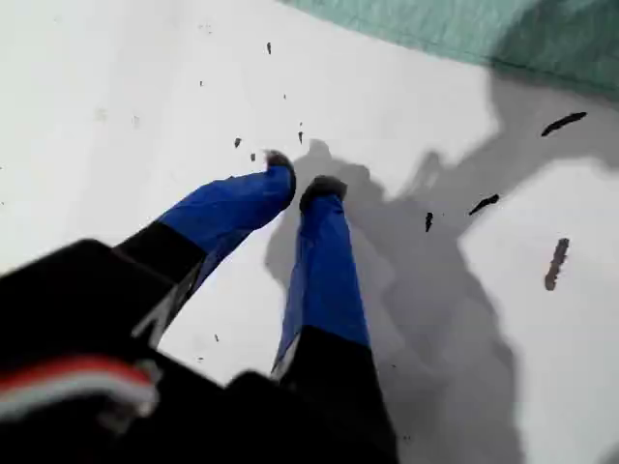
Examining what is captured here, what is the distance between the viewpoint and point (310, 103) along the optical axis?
15.9 centimetres

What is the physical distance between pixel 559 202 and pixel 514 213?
1.3cm

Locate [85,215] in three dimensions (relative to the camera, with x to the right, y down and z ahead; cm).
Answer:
(-10.2, -0.8, 22.0)

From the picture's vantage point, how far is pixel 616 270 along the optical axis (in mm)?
138

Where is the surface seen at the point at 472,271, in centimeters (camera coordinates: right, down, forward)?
(5.5, 1.3, 15.9)

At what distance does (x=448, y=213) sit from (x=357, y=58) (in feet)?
0.189

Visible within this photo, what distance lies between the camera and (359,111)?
155 mm

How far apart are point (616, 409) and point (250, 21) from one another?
0.170m

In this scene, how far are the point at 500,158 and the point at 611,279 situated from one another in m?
0.048

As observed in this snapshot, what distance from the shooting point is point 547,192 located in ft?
0.463

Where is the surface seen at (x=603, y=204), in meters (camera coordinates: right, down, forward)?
(0.084, -0.008, 0.135)

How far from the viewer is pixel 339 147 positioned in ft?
0.527

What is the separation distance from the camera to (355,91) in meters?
0.153

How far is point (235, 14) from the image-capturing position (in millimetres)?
160

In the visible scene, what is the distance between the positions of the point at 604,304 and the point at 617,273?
0.034ft

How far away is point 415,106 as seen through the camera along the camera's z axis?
14.8 centimetres

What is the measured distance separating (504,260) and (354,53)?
0.266ft

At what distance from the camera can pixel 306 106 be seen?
160 mm
